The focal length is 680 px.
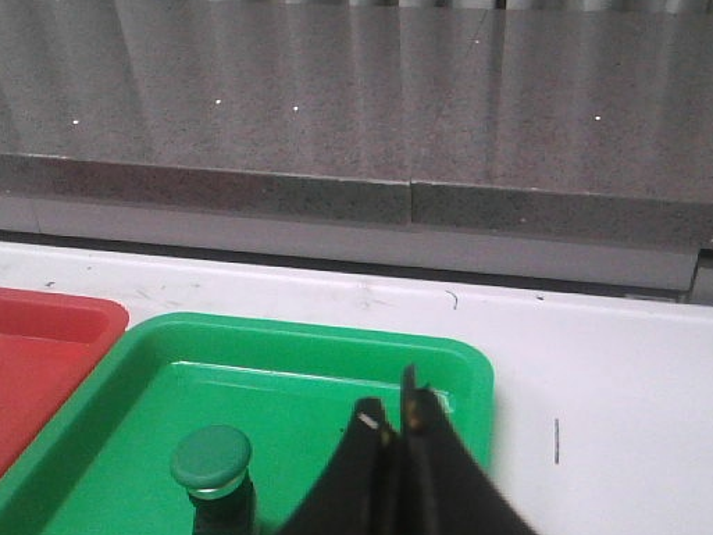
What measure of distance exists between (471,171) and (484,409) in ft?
0.683

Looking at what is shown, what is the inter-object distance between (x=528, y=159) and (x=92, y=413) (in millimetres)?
376

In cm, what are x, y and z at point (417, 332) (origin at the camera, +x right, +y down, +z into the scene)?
(4.7, 5.0, 52.4)

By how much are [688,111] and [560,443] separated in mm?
383

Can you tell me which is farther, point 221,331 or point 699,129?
point 699,129

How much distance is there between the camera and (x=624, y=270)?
546mm

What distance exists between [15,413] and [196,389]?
0.380ft

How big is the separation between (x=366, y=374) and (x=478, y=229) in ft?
0.505

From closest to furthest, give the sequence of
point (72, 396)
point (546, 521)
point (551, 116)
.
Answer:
point (546, 521)
point (72, 396)
point (551, 116)

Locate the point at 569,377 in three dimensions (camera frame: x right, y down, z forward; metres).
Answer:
(0.148, 0.077, 0.474)

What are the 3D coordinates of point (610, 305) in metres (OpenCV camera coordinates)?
(0.204, 0.030, 0.542)

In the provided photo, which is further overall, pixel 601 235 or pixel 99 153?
pixel 99 153

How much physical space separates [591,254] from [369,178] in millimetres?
189

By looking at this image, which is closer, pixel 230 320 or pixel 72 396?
pixel 72 396

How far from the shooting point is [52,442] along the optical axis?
401 mm

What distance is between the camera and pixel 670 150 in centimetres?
56.4

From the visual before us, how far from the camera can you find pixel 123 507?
1.295 ft

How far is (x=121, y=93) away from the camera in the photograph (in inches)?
29.14

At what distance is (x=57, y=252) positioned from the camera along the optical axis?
0.654 meters

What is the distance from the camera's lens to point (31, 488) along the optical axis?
14.96 inches

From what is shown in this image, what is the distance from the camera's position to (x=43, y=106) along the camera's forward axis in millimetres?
713

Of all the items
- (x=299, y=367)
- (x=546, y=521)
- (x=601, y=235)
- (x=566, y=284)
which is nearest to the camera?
(x=546, y=521)

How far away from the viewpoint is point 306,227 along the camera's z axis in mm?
592
